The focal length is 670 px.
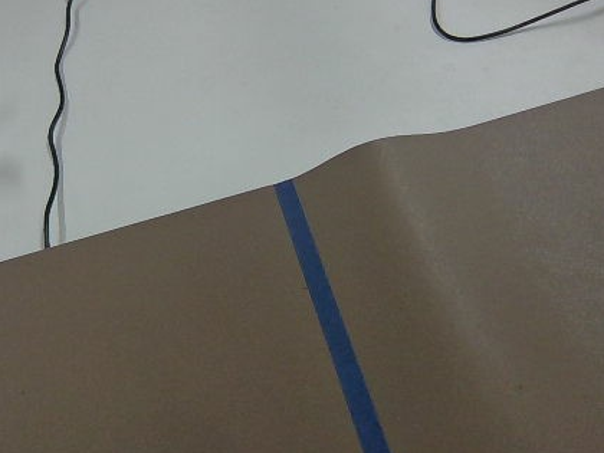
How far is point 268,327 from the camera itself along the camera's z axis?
12.02 inches

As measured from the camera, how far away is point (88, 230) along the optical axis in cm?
47.5

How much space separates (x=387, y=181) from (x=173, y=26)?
33.7 cm

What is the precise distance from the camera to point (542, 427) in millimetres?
272

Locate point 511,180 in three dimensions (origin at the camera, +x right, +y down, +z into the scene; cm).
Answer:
(10.2, -2.3, 33.6)

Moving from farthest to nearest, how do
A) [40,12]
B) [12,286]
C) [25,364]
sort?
[40,12] > [12,286] > [25,364]

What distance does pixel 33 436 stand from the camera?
0.288 metres

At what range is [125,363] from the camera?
30.2cm

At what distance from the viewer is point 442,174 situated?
34.1cm

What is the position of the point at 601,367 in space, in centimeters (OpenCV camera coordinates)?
(12.1, 5.7, 28.3)

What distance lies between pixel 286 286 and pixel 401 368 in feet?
0.210

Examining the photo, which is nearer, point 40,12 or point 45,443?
point 45,443

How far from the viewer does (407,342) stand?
29.5cm

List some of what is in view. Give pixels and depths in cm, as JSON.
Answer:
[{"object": "white bench", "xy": [220, 22], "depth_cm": 58.7}]

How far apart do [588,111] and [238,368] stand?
222 millimetres

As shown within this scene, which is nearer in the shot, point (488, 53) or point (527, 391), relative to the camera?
point (527, 391)

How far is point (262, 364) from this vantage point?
0.296 m
